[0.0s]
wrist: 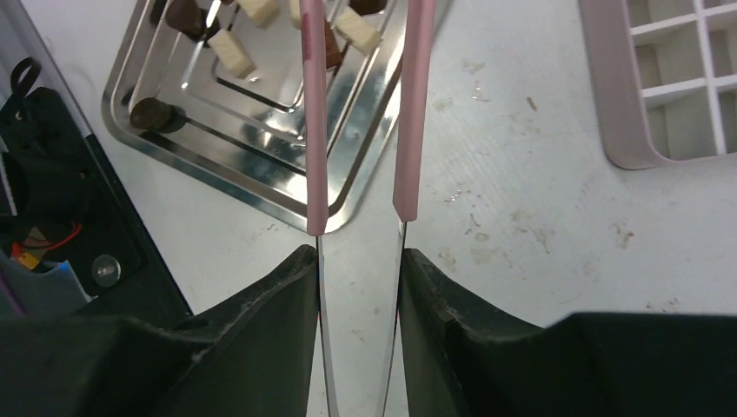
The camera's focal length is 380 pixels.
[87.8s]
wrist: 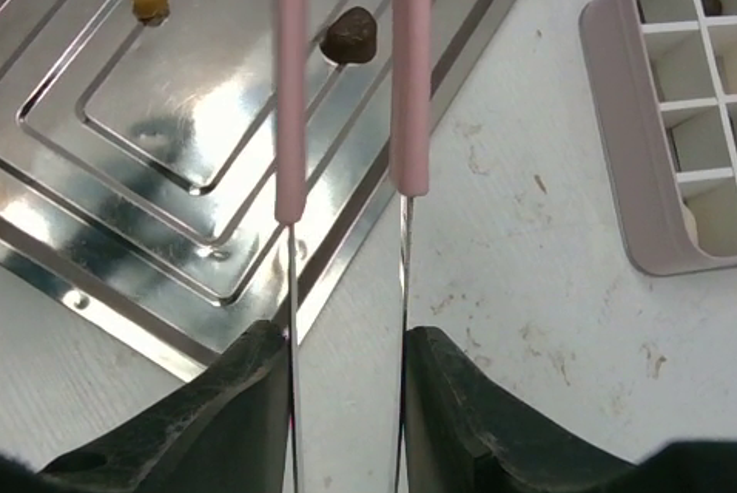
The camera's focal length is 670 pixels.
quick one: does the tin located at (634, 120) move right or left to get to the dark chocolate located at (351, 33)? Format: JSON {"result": "left"}
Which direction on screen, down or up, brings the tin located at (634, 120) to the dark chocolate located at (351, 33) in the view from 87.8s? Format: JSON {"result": "up"}
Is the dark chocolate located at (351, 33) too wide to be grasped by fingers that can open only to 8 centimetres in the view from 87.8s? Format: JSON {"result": false}
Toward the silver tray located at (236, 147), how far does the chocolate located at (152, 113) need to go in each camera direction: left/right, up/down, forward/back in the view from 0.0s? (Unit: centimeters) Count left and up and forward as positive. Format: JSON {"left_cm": -7.3, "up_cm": -2.9, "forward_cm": 0.6}
